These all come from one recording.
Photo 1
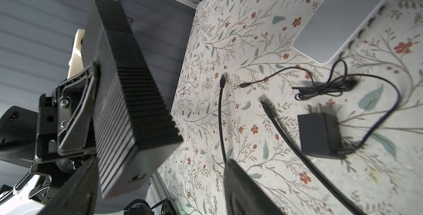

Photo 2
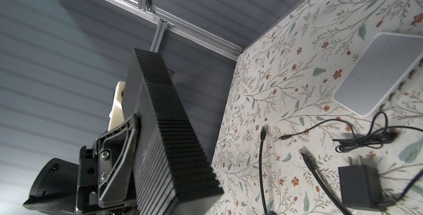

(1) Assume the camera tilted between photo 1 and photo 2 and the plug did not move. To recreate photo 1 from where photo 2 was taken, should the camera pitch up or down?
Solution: down
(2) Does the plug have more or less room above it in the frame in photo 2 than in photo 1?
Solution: more
